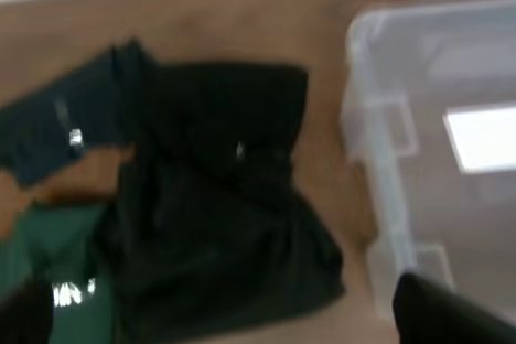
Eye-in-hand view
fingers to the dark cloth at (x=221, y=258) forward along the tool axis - 18.2 centimeters.
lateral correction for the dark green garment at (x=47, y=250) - Left.
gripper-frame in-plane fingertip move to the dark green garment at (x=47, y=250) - 16.0 centimeters left, 15.3 centimeters down.
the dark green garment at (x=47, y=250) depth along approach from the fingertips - 19.8 centimeters.
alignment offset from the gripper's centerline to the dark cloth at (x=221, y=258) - 0.5 centimeters right, 14.6 centimeters down.
